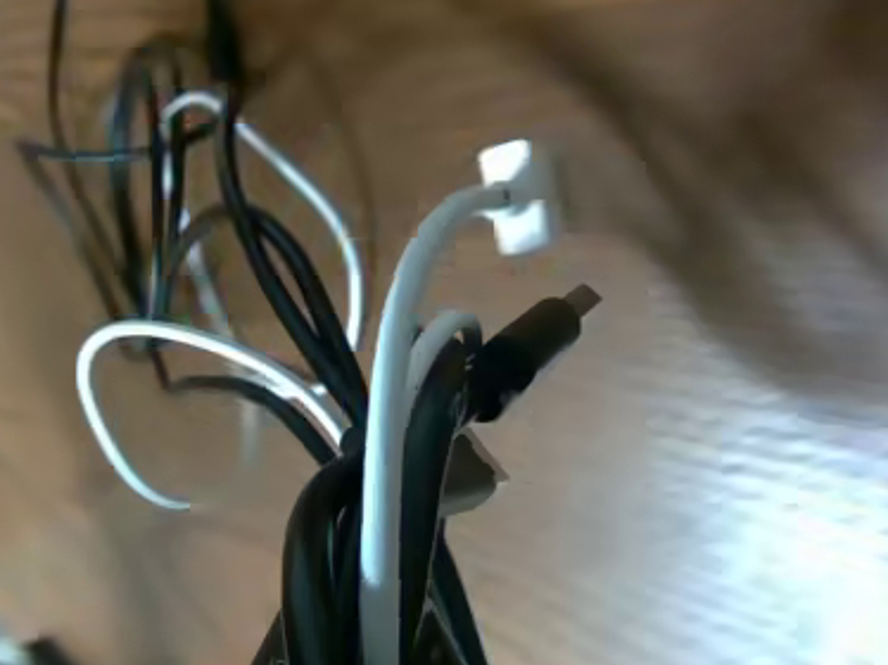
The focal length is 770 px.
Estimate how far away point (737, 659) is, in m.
0.174
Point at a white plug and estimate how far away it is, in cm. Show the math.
Location: (514, 162)
Edge pixels: (512, 141), (527, 251)
Size in the image = sqrt((527 - 512)**2 + (251 - 141)**2) = 111 px
Actual size ~ 2.6 cm
Depth = focal length * actual size / size in the image = 770 * 2.6 / 111 = 18.0 cm
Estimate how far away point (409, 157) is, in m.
0.211
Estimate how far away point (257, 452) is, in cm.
30.8
